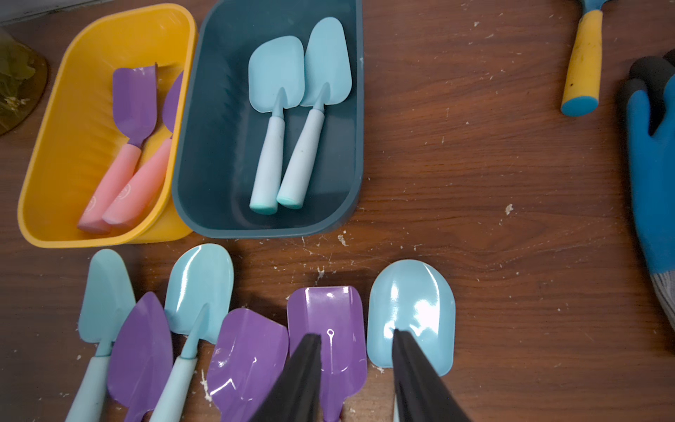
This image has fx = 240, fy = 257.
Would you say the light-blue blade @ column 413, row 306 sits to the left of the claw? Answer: No.
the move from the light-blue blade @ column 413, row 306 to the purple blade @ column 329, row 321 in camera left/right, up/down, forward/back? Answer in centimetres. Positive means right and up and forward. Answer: (-7.3, -1.3, +0.4)
